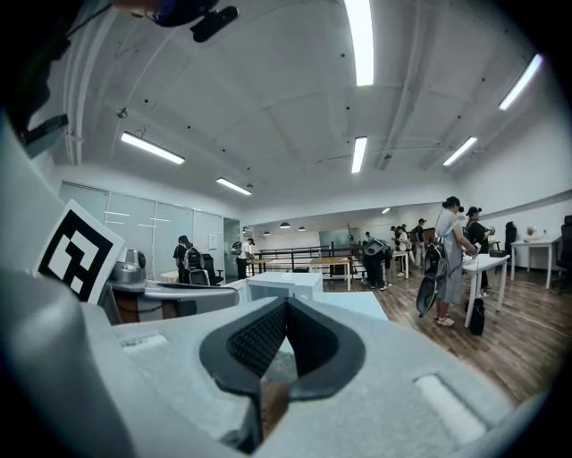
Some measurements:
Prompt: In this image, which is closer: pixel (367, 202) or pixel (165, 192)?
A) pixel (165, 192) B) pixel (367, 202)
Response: A

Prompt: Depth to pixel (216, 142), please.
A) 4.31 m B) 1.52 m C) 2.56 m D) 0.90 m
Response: C

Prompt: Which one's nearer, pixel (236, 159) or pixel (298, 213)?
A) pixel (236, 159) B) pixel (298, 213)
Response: A

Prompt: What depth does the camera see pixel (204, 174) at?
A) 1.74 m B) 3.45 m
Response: B

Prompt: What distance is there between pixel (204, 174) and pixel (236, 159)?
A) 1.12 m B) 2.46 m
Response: A

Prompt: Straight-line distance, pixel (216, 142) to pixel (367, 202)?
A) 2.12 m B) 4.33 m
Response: B

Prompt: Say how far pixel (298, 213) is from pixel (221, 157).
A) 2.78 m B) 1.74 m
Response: A

